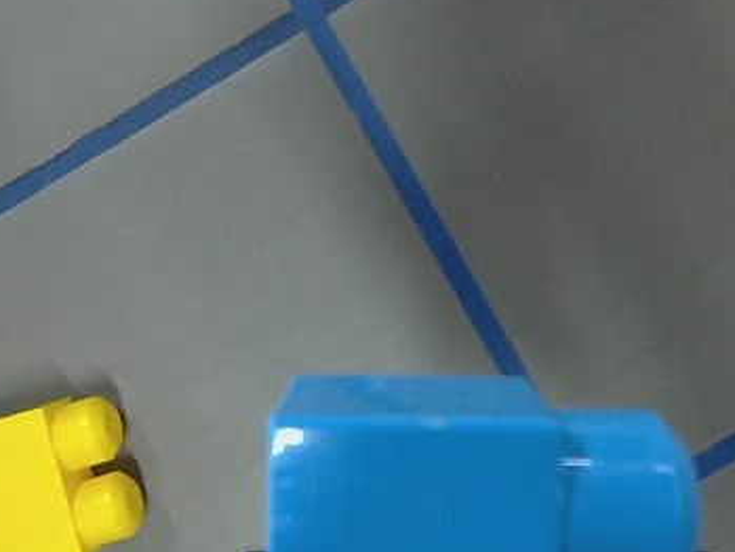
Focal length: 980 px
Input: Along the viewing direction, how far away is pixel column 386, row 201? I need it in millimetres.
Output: It's 404 mm away.
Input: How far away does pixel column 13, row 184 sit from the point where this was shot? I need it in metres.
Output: It's about 0.42 m away.
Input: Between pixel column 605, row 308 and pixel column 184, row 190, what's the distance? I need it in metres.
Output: approx 0.18 m
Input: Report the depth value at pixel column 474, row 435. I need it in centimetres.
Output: Around 13 cm.
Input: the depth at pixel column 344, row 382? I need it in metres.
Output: Its depth is about 0.15 m.
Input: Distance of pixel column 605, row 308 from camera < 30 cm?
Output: no
